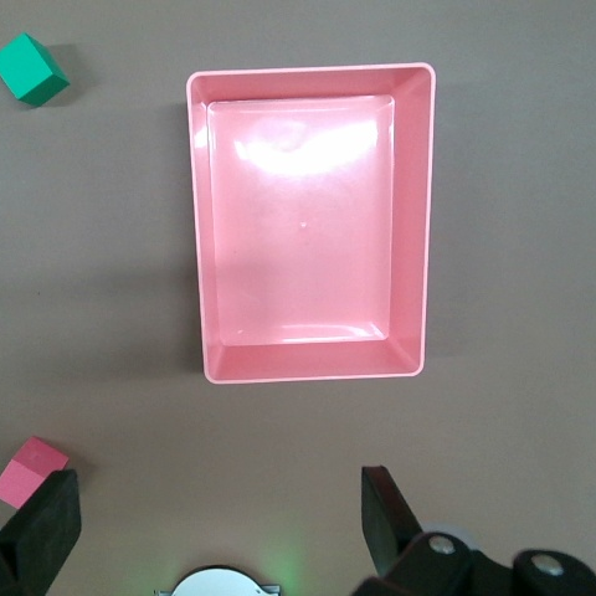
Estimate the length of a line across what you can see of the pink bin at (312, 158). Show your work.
Physical span ≈ 31.9 cm
Edges: (310, 69), (322, 378)
Apparent span = √((322 - 310)² + (378 - 69)²) = 309 px
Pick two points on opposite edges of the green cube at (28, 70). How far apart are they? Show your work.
Physical span ≈ 5.7 cm
Edges: (8, 87), (50, 54)
Apparent span = √((50 - 8)² + (87 - 54)²) = 53 px
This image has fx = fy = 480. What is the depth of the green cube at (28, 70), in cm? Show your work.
Depth = focal length · physical span / apparent span = 480 · 5.7 / 53 = 51.6 cm
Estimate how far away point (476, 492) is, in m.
0.68
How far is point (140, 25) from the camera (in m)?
0.54
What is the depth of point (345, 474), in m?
0.67
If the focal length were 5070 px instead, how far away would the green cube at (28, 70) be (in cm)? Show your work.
Depth = focal length · physical span / apparent span = 5070 · 5.7 / 53 = 545.3 cm
